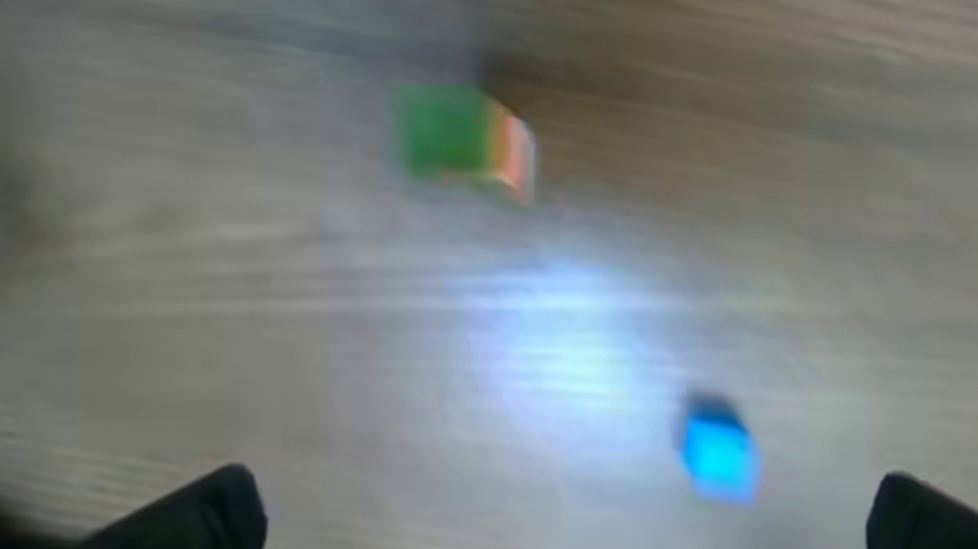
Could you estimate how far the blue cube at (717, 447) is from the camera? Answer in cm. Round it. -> 30
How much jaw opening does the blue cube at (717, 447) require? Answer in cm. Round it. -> 4
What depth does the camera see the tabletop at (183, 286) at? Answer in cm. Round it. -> 31
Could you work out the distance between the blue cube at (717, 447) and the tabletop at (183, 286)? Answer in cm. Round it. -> 28
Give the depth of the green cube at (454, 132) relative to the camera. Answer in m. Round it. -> 0.22
